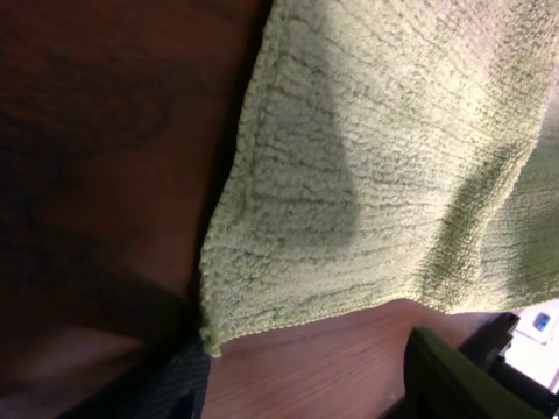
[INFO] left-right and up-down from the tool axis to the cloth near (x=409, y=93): 1.4 inches right, 2.1 inches up
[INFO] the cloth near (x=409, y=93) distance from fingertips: 3.3 inches
